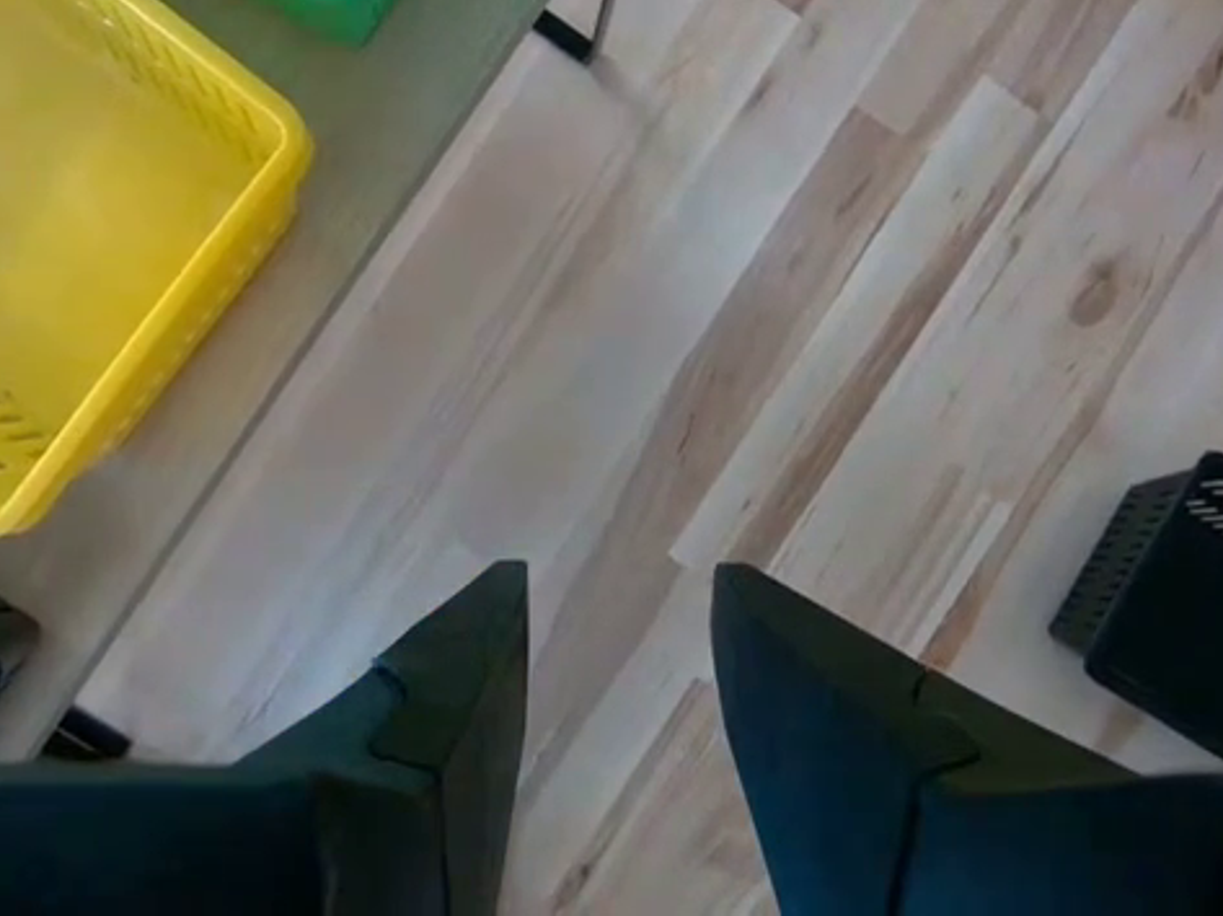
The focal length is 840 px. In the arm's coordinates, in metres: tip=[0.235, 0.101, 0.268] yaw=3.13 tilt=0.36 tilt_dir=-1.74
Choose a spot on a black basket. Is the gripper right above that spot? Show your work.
Black basket: at (1216, 617)
Going straight down, the gripper lands at: (548, 503)
Error right in the image ≈ 0.336 m
Error up in the image ≈ -0.060 m
Image right, in the arm's axes = (cos(yaw), sin(yaw)) = (cos(3.13), sin(3.13)) = (-1.000, 0.012)
Image up, in the arm's axes = (-sin(yaw), cos(yaw)) = (-0.012, -1.000)
Move = error right × image right + error up × image up = 0.336 × (-1.000, 0.012) + (-0.060) × (-0.012, -1.000) = (-0.335, 0.064) m
Goal = tip + move = (0.235, 0.101) + (-0.335, 0.064) = (-0.100, 0.165) m
Length of the move = √((-0.335)² + 0.064²) = 0.341 m
Lined up (within 0.02 m)? 0.341 ≥ 0.02, so no
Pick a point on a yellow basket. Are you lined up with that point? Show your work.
Yellow basket: at (16, 166)
Going straight down, the gripper lands at: (548, 503)
Error right in the image ≈ -0.158 m
Error up in the image ≈ 0.104 m
Image right, in the arm's axes = (cos(yaw), sin(yaw)) = (cos(3.13), sin(3.13)) = (-1.000, 0.012)
Image up, in the arm's axes = (-sin(yaw), cos(yaw)) = (-0.012, -1.000)
Move = error right × image right + error up × image up = -0.158 × (-1.000, 0.012) + 0.104 × (-0.012, -1.000) = (0.157, -0.106) m
Goal = tip + move = (0.235, 0.101) + (0.157, -0.106) = (0.392, -0.005) m
Length of the move = √(0.157² + (-0.106)²) = 0.189 m
Lined up (within 0.02 m)? 0.189 ≥ 0.02, so no
